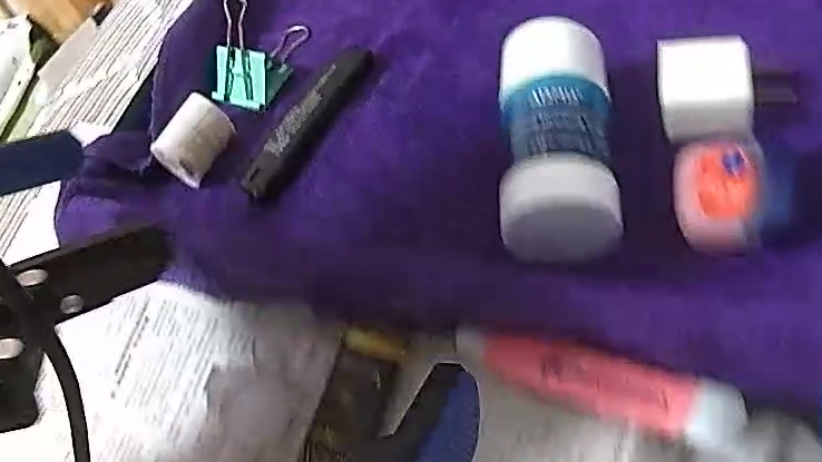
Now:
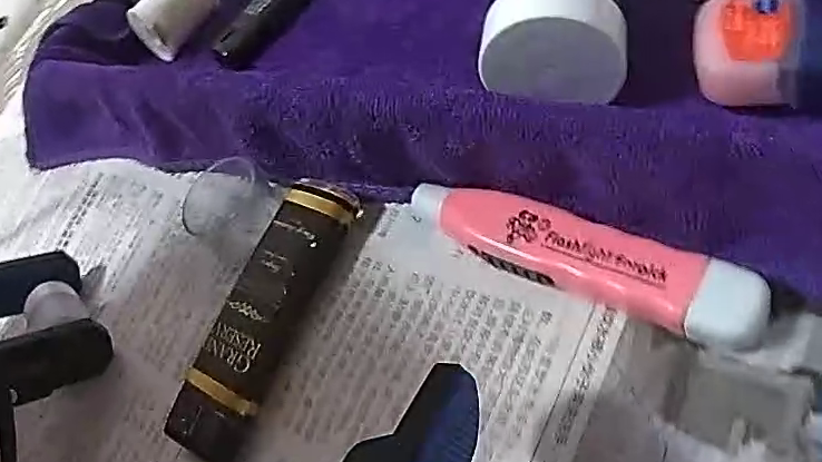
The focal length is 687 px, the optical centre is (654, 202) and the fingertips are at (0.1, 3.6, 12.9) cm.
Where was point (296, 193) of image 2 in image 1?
[351, 333]
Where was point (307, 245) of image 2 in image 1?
[373, 386]
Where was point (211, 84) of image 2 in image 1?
[244, 220]
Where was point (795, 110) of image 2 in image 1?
[760, 248]
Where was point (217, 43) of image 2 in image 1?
[246, 182]
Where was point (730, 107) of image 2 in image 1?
[706, 253]
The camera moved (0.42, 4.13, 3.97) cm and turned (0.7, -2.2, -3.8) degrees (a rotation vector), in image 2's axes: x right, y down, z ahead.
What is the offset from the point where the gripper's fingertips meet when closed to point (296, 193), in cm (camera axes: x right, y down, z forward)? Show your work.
In image 1: (351, 333)
Lens distortion: too large to triangulate
Estimated depth ≈ 16.6 cm
Right of the camera ≈ -9.6 cm
Down from the camera ≈ -0.3 cm
From the fingertips = (right, down, depth) - fingertips = (-9.6, -0.3, 16.6) - (0.1, 3.6, 12.9) = (-9.7, -3.9, 3.7) cm
Is that point where the fingertips would close? no
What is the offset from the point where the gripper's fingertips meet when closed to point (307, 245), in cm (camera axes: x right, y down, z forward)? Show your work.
In image 1: (373, 386)
Lens distortion: too large to triangulate
Estimated depth ≈ 15.7 cm
Right of the camera ≈ -8.7 cm
Down from the camera ≈ 1.1 cm
From the fingertips = (right, down, depth) - fingertips = (-8.7, 1.1, 15.7) - (0.1, 3.6, 12.9) = (-8.8, -2.5, 2.8) cm
Is that point where the fingertips would close? no
